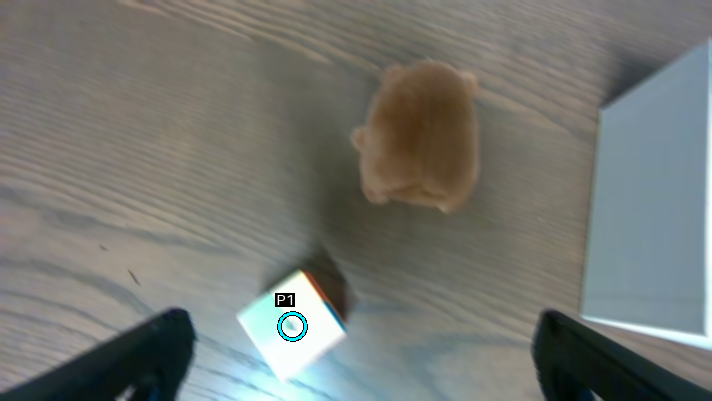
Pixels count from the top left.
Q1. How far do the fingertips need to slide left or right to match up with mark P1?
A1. 1.6 inches left

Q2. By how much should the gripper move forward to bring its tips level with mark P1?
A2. approximately 3.8 inches

